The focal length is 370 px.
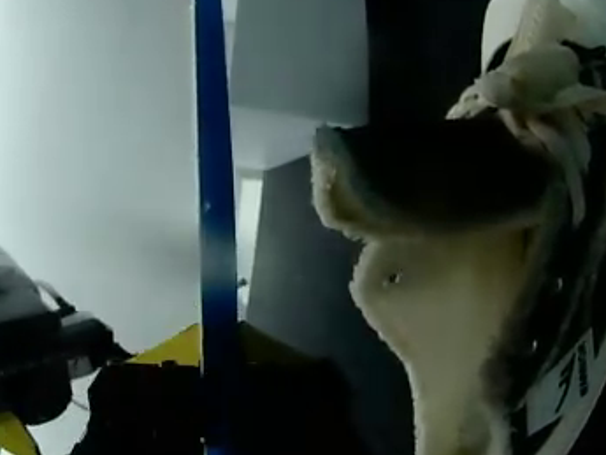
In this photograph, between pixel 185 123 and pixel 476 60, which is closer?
pixel 476 60

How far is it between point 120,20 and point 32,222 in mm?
968

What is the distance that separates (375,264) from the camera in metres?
0.148

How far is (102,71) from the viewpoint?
128.7 cm

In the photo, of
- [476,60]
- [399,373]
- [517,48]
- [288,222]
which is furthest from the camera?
[288,222]

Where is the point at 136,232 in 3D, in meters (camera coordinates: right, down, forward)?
(-0.685, 0.029, 1.428)

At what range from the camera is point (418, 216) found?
8.3cm

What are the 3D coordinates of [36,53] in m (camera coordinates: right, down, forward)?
(-1.118, -0.748, 1.161)

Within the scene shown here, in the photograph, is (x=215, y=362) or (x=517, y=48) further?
(x=517, y=48)

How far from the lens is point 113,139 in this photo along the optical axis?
4.411 ft

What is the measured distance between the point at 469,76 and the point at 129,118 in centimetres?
144.3

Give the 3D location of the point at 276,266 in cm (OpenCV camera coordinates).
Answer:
(-4.2, 6.2, 60.0)

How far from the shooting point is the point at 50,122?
1233 mm

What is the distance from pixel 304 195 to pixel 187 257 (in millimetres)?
1145

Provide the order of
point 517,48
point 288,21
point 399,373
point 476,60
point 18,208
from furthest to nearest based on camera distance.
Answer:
1. point 18,208
2. point 288,21
3. point 399,373
4. point 476,60
5. point 517,48

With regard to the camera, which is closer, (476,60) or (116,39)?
(476,60)

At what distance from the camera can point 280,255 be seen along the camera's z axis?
58.9 centimetres

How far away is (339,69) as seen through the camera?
0.338m

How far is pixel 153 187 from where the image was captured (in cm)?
143.2

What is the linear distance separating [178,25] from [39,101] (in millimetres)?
696

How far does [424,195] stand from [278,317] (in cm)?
50.9

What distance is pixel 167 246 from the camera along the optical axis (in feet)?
4.870

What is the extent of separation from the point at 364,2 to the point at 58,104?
1421 mm
